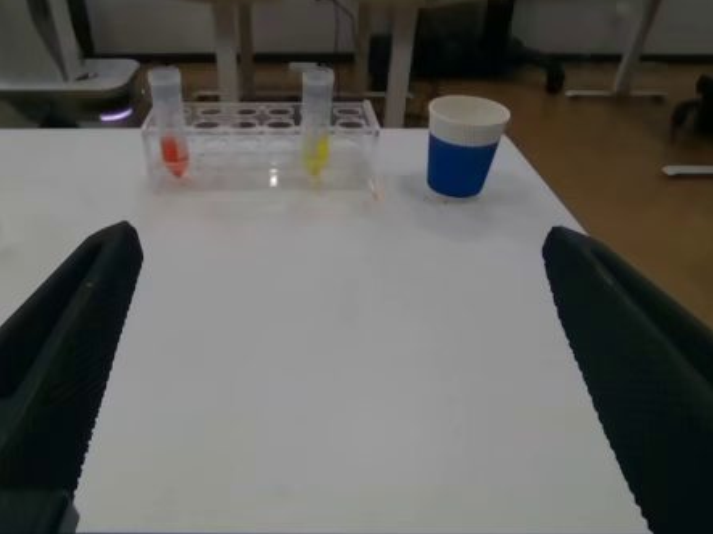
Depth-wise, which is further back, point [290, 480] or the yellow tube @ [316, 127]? the yellow tube @ [316, 127]
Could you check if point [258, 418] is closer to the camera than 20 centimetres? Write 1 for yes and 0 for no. 0
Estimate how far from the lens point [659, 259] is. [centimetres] 180.0 centimetres
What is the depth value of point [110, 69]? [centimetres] 217.6 centimetres
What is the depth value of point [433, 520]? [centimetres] 29.1 centimetres
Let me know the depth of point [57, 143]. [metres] 0.623 metres
